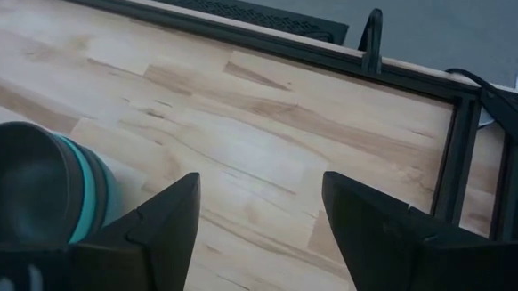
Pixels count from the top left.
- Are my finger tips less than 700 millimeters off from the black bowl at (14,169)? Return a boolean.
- true
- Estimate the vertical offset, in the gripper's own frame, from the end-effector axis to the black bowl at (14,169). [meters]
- down by 0.096 meters
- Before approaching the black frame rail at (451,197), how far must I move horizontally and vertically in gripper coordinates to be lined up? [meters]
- right by 0.219 meters; down by 0.115 meters
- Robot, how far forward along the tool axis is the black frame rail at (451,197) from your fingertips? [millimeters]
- 164 millimeters
